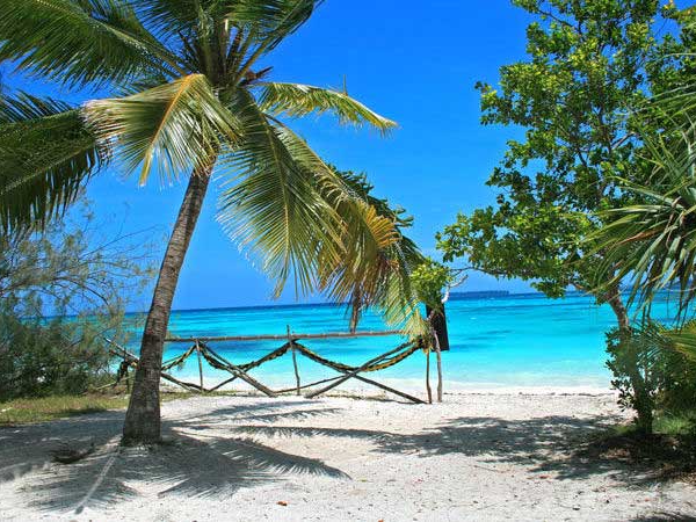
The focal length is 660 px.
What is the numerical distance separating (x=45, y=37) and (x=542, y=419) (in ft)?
24.7

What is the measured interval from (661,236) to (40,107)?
6162mm

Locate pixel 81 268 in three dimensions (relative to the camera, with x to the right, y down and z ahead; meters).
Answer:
(-4.47, 0.13, 11.15)

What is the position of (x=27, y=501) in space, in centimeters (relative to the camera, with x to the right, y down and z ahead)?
(-250, 188, 518)

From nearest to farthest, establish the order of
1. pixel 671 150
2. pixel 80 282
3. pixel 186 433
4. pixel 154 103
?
pixel 671 150 → pixel 154 103 → pixel 186 433 → pixel 80 282

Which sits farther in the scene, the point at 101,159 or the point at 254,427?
the point at 254,427

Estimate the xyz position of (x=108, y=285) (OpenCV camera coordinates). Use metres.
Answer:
(-4.24, 0.44, 11.76)

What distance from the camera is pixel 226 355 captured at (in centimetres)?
3588

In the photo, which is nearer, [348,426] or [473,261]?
[473,261]

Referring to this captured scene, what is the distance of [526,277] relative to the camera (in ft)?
22.3

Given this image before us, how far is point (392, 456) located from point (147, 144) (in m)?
4.11

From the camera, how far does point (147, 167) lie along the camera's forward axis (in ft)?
14.8

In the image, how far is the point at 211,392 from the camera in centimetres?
1341

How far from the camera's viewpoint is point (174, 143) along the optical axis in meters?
4.93

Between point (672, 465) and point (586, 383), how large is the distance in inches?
476

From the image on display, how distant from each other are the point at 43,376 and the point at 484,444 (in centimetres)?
852

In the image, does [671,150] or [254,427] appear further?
[254,427]

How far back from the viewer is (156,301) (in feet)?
21.8

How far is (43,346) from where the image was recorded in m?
11.9

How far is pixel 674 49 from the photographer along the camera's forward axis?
6.31m

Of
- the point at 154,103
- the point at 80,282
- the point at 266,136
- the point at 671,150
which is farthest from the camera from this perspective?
the point at 80,282

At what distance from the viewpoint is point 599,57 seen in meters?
6.66

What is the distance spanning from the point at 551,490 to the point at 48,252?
8778mm
